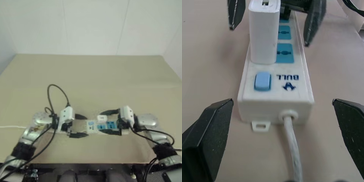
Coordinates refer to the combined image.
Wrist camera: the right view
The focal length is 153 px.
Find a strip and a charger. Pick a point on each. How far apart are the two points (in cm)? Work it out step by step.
Strip: at (276, 82), depth ≈ 12.3 cm
Charger: at (264, 33), depth ≈ 11.7 cm
Difference across the image ≈ 3.9 cm
Depth difference = 12.3 − 11.7 = 0.6 cm
Total distance = √(difference across the image² + depth difference²) = √(3.9² + 0.6²) = 3.9 cm
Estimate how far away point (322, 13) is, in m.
0.144
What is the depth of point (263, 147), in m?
0.122
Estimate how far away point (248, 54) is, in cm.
14.8
